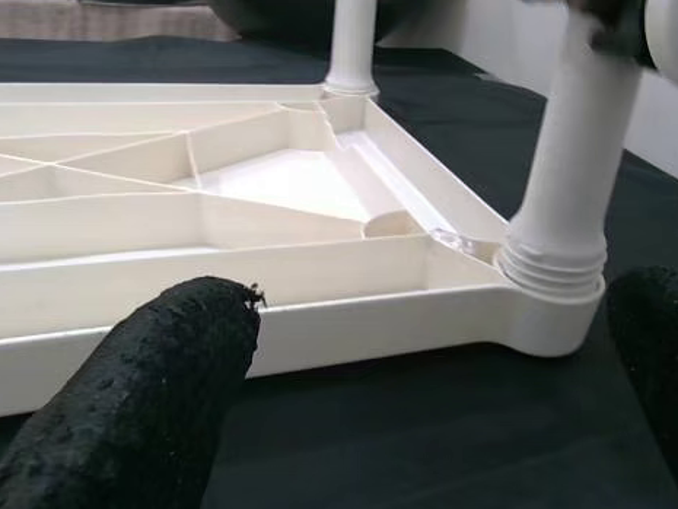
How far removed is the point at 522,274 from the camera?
0.26 metres

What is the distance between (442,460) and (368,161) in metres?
0.28

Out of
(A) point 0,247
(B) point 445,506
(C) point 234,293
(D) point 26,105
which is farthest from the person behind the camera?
(D) point 26,105

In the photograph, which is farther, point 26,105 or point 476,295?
point 26,105

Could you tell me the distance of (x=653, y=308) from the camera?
0.277ft

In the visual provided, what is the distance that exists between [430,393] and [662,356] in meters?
0.17

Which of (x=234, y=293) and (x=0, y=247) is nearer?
(x=234, y=293)

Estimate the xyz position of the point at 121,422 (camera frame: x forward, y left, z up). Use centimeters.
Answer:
(6.4, 2.3, -1.8)

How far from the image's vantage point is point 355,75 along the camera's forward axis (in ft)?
1.70

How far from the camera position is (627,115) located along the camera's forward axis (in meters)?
0.23

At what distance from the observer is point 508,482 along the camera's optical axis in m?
0.21

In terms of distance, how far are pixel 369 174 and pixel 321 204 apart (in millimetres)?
51

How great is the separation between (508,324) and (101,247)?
0.681 ft

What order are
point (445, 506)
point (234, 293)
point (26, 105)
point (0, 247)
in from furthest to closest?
point (26, 105), point (0, 247), point (445, 506), point (234, 293)

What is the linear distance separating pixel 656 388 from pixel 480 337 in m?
0.19

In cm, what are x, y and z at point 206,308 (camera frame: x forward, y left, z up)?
(8.6, 1.9, -0.8)

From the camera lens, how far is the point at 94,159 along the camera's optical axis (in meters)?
0.35

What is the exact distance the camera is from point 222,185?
0.40m

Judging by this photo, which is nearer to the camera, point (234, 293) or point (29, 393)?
point (234, 293)

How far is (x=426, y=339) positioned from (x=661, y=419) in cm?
17.8

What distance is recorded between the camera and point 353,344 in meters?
0.25

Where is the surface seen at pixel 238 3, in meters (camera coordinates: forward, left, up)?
(0.757, 0.128, 0.320)

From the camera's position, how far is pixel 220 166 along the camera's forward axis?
42.3cm
